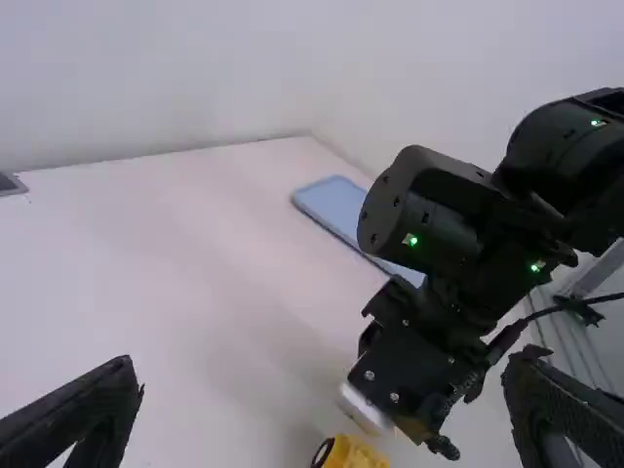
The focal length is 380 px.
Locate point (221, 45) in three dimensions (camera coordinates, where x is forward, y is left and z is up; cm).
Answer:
(54.7, 14.3, 27.9)

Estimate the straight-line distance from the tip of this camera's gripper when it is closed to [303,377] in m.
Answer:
0.28

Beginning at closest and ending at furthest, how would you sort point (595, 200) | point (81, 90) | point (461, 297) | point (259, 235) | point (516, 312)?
point (595, 200)
point (461, 297)
point (81, 90)
point (259, 235)
point (516, 312)

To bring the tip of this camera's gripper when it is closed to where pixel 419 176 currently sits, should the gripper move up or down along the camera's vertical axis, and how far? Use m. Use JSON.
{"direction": "up", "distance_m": 0.067}

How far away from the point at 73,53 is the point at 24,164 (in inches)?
5.14

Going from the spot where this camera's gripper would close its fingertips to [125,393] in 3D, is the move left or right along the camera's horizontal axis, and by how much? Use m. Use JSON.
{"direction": "left", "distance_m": 0.046}

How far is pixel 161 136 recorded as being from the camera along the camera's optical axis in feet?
1.83

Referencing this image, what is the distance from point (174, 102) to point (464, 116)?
0.63 m

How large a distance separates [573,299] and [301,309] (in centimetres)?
73.6

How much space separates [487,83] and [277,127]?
0.47 m

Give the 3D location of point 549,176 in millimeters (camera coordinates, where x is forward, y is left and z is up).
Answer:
(209, -126, 34)

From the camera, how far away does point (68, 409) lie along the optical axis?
69 millimetres

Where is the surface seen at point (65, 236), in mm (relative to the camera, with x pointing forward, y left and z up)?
(344, 232, 1)

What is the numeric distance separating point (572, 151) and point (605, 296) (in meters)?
0.82

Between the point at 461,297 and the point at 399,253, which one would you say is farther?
the point at 461,297

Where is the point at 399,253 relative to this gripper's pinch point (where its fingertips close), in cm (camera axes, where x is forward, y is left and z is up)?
(12.1, -4.4, 2.6)

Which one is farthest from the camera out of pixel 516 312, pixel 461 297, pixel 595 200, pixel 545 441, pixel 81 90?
pixel 516 312

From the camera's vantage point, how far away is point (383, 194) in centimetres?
23.0

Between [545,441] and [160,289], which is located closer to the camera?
[545,441]

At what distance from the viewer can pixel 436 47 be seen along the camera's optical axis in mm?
832

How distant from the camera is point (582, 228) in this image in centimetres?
20.0

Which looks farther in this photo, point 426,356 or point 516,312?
point 516,312

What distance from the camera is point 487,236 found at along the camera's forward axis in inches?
8.55

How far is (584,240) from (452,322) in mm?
95

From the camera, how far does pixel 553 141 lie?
21.1 cm

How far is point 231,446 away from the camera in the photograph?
0.27 metres

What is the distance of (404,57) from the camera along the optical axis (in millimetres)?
862
